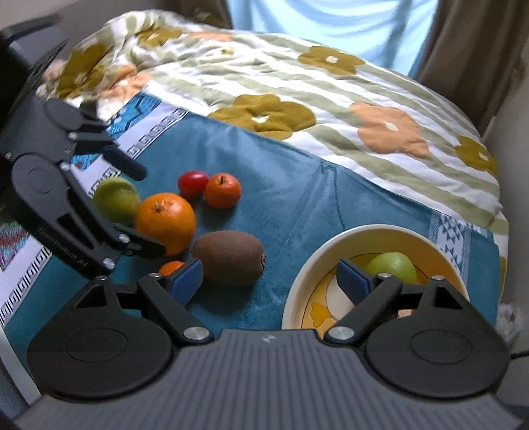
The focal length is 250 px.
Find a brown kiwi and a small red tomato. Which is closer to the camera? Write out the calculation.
Brown kiwi: pixel (232, 257), depth ≈ 20.1 cm
Small red tomato: pixel (193, 181), depth ≈ 25.9 cm
Compare the depths: 20.1 < 25.9
Closer to the camera: brown kiwi
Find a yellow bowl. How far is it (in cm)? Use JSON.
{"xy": [316, 302], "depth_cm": 20.7}
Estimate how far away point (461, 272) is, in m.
0.232
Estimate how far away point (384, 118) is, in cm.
71.1
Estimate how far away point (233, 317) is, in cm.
20.0
